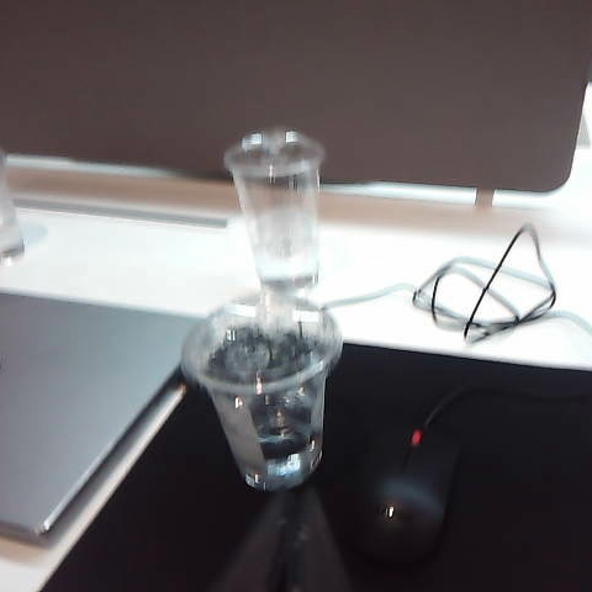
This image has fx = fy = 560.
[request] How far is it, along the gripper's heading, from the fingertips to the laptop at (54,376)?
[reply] 0.285 m
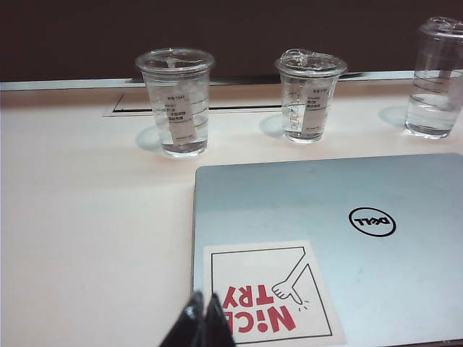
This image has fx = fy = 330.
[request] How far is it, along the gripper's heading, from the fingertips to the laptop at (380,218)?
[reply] 0.184 m
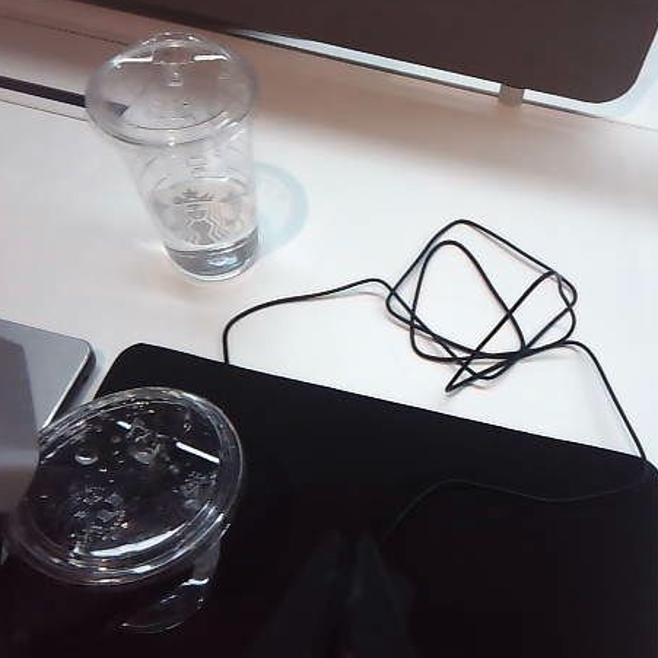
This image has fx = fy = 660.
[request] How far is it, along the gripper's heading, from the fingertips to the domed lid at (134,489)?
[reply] 0.144 m
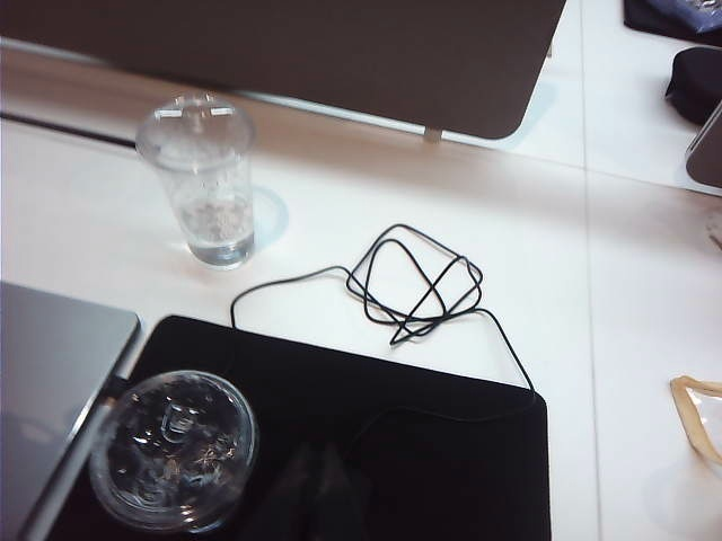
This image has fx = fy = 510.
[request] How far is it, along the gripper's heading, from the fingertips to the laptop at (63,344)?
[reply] 0.274 m
